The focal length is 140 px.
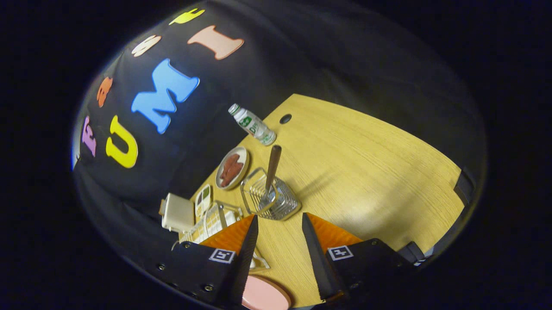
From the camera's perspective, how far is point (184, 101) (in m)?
0.47

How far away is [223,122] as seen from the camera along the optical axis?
59.7 cm

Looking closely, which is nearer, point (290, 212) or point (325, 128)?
point (290, 212)

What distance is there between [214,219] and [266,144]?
0.36m

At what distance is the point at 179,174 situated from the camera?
24.67 inches

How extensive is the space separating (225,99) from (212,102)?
0.198 feet

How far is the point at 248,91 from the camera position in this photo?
56.1cm

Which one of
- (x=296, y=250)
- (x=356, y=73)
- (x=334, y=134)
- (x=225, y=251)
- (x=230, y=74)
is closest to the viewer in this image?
(x=225, y=251)

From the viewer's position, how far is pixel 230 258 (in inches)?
2.36

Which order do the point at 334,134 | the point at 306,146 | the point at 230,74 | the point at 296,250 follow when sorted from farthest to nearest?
the point at 230,74
the point at 306,146
the point at 334,134
the point at 296,250

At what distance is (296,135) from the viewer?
0.41 metres

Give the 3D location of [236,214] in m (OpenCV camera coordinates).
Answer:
(-0.130, 0.181, 0.376)

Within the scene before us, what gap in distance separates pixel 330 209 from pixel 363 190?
0.234ft

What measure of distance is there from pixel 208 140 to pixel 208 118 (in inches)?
4.81

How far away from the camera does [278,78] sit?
0.57 meters

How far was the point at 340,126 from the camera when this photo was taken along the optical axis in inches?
12.41

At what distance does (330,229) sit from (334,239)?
1.7 cm

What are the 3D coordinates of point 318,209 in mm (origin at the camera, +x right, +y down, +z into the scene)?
(71, 103, 242)

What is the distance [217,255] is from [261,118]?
66.8 centimetres

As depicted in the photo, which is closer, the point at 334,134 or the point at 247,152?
the point at 334,134

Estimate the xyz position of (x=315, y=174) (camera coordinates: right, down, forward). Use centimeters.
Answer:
(7.4, 3.4, 29.0)

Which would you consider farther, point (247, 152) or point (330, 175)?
point (247, 152)

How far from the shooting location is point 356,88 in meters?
0.48
